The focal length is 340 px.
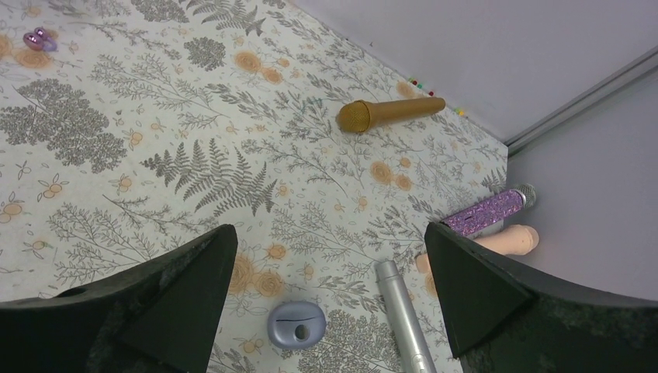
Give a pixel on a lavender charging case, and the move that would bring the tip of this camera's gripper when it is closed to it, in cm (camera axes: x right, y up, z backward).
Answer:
[296,324], offset (-3.6, -12.1, -20.0)

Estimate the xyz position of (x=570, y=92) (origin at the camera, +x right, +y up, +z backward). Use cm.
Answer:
(42.1, 17.3, -58.7)

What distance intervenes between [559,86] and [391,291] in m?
0.480

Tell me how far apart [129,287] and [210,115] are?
0.398m

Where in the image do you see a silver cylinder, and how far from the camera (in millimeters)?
(402, 310), 403 millimeters

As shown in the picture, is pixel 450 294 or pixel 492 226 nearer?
pixel 450 294

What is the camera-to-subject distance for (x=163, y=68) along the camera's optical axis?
440mm

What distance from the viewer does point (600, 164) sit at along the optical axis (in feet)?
1.666

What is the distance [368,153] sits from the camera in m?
0.524

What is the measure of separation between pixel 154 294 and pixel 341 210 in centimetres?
38.2

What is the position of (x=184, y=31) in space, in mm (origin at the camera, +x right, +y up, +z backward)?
(-213, 228, -479)

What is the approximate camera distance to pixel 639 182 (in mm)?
445

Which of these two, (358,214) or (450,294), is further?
(358,214)

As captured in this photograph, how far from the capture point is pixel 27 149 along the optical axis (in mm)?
338

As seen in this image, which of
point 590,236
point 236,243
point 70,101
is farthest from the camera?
point 590,236

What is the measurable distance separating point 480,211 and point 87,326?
54.1cm

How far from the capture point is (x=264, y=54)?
523mm

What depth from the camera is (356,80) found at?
0.585m

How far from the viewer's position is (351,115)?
1.642ft
